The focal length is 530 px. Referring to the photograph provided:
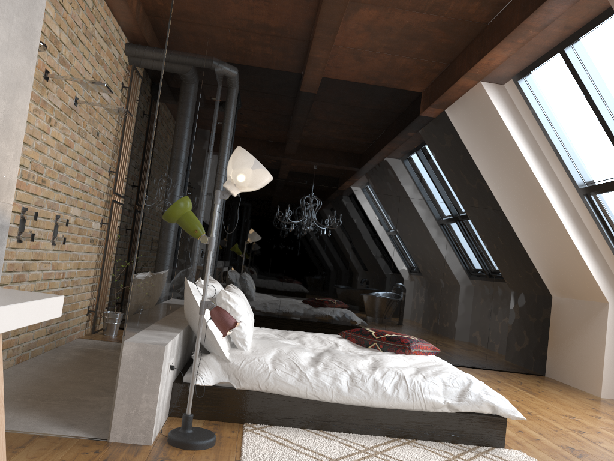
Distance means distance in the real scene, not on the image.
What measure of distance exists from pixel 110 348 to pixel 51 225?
4.55 feet

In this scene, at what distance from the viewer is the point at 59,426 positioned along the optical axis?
2.77m

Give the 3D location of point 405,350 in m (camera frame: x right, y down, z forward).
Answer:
(0.76, 0.92, 4.10)

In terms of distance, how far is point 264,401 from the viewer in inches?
126

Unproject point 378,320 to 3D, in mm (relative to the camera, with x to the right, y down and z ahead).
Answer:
(881, 1110, 6539)

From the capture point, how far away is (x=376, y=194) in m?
6.63

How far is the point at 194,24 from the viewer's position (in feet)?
11.5

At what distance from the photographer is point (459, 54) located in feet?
18.1

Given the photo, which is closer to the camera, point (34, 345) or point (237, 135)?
point (34, 345)

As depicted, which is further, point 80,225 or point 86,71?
point 80,225

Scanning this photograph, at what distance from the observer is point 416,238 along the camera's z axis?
6.65m

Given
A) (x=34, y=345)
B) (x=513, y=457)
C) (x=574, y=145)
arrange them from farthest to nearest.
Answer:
(x=574, y=145), (x=34, y=345), (x=513, y=457)

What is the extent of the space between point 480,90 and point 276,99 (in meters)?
2.41

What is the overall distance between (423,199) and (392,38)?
6.97ft

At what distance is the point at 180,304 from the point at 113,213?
5.50ft

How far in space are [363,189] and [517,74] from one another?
85.5 inches

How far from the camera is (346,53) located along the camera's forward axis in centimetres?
584

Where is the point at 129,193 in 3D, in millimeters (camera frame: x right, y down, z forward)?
(-2117, -441, 6353)

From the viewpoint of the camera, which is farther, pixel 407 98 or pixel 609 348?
pixel 407 98

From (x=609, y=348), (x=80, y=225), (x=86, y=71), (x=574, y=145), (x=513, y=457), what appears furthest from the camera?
(x=609, y=348)

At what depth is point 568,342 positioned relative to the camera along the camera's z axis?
6.31 metres

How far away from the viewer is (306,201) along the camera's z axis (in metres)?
6.55

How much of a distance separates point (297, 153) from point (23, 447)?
15.5 ft
